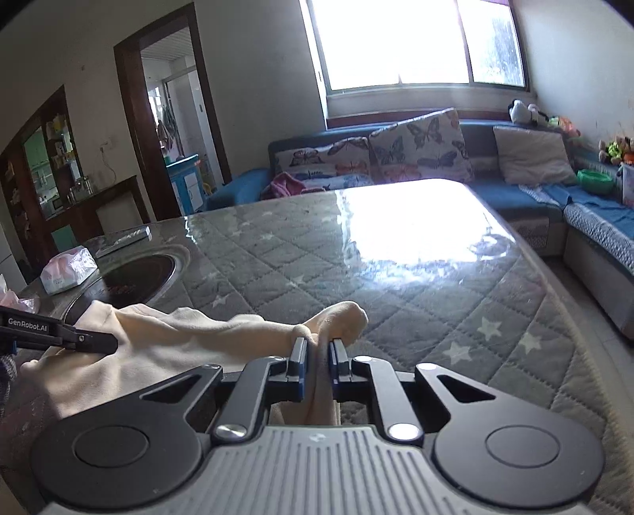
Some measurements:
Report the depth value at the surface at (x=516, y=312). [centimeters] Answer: 21.6 cm
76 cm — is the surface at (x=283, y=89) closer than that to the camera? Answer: No
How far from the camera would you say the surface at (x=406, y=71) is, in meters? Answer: 2.195 m
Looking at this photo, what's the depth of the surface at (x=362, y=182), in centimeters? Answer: 167.7 cm
